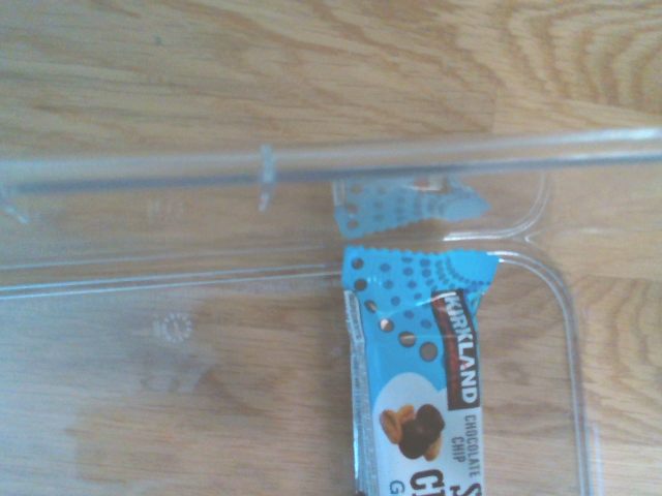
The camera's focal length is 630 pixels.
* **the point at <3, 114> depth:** 0.160 meters
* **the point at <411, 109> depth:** 0.181 meters
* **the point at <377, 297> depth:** 0.156 meters
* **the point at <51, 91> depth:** 0.163 meters
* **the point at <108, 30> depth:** 0.166 meters
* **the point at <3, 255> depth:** 0.159 meters
